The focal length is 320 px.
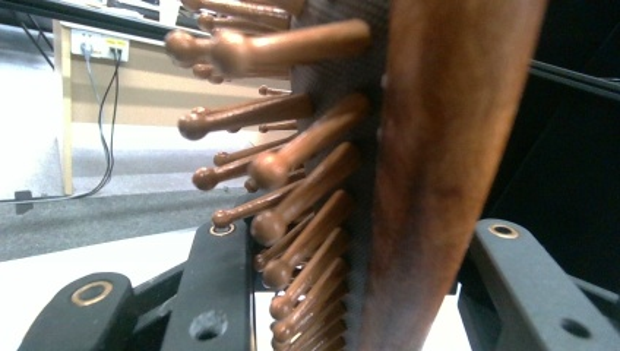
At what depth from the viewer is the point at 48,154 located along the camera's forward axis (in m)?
1.550

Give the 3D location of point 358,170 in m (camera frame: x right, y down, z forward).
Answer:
(0.010, -0.001, 0.063)

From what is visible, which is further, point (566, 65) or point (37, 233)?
point (37, 233)

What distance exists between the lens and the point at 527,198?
3.433 feet

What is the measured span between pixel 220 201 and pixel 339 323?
1.616 m

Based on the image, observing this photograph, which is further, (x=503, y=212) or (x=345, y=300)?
(x=503, y=212)

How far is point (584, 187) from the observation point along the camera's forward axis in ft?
3.120

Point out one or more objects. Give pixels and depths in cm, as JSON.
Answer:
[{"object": "brush", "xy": [430, 160], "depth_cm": 4.8}]

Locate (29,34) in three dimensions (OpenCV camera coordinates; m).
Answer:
(-2.292, -1.158, 2.584)

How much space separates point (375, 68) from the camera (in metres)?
0.052

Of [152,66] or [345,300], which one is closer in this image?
[345,300]

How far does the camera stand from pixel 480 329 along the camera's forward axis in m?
0.070

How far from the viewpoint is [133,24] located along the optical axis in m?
0.815

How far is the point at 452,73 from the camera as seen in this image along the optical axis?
41 mm

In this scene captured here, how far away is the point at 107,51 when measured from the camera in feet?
3.763

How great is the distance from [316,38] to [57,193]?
5.483 feet

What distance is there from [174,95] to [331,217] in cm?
146.4

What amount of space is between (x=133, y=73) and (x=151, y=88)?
0.084m
